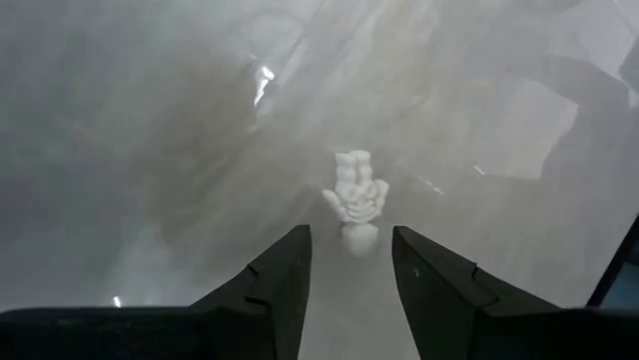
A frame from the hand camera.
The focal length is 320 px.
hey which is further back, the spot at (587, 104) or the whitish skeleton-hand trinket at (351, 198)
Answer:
spot at (587, 104)
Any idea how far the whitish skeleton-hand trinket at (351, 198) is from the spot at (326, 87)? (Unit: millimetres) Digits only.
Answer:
38
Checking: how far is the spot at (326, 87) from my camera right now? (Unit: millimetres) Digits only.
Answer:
102
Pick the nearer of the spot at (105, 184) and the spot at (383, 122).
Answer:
spot at (105, 184)
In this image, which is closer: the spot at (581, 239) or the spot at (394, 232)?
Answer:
spot at (394, 232)
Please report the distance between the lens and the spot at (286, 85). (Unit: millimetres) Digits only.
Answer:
97
